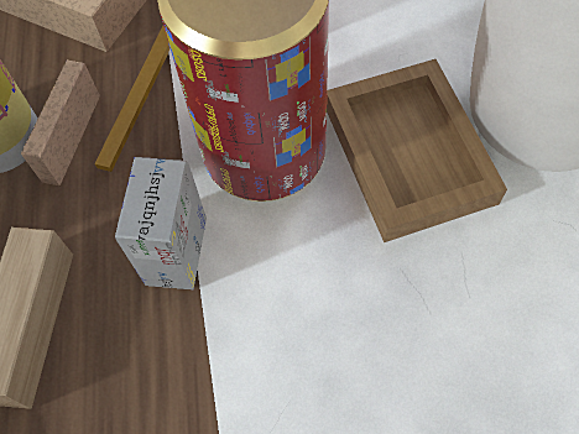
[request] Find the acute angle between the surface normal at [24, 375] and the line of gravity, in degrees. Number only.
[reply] 90
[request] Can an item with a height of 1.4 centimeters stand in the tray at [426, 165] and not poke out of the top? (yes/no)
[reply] No.
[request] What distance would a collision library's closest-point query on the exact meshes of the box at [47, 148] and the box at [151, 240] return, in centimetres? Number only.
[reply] 5.8
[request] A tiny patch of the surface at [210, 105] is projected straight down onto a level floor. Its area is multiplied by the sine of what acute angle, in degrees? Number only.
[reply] 0
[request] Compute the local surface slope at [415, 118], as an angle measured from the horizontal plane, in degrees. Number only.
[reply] 0
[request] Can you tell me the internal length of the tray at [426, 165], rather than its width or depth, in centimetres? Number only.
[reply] 6.9
